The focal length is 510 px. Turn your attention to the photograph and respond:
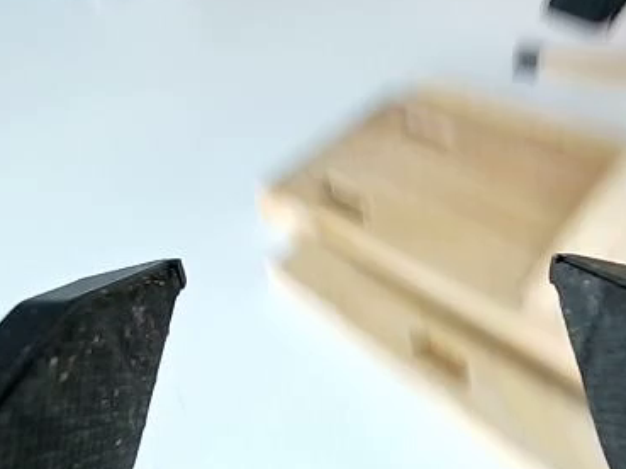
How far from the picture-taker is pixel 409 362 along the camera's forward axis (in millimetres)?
245

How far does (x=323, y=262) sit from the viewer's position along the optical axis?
0.954 ft

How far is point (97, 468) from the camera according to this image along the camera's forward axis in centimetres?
7.2

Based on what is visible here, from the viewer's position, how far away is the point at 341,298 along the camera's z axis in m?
0.274

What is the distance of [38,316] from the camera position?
69mm

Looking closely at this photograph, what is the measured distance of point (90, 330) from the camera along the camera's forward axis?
7.2 centimetres

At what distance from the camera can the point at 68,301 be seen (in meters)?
0.071
